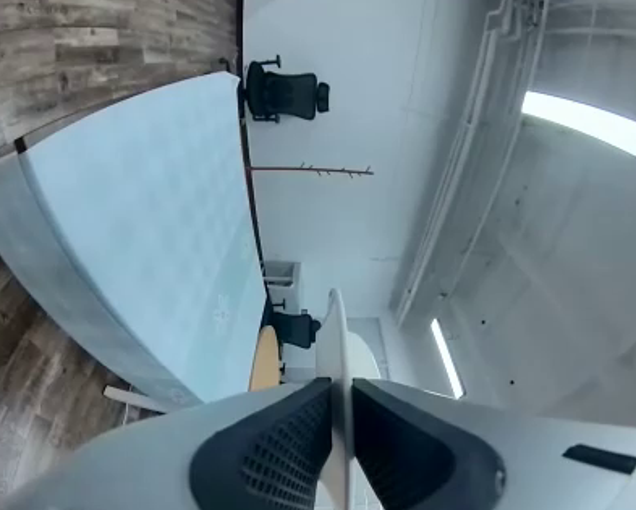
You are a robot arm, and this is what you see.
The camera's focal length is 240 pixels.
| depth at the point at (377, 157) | 292 cm |
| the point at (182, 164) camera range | 50 cm |
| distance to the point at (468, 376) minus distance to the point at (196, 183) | 251 cm |
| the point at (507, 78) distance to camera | 191 cm |
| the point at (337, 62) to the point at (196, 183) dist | 258 cm |
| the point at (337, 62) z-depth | 225 cm |
